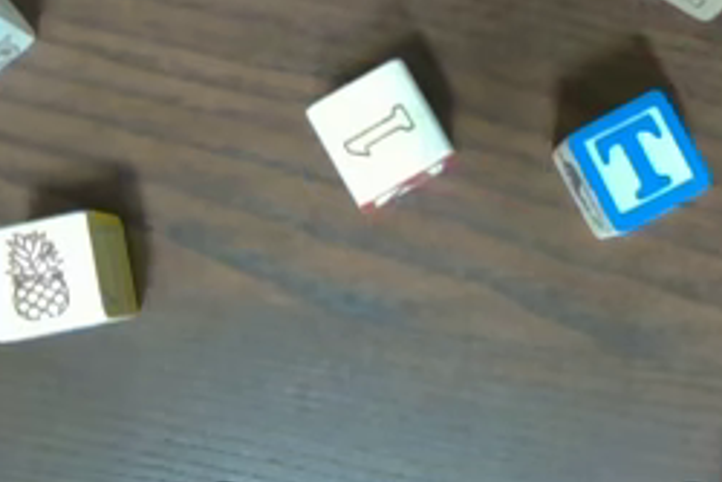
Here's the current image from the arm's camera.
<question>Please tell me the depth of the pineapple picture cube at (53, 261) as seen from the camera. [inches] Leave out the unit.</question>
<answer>9.7</answer>
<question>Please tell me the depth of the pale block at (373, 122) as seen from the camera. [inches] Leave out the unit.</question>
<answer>9.9</answer>
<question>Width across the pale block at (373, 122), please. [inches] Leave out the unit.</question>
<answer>1.2</answer>
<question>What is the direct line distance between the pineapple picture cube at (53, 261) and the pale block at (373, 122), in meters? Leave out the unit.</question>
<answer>0.092</answer>
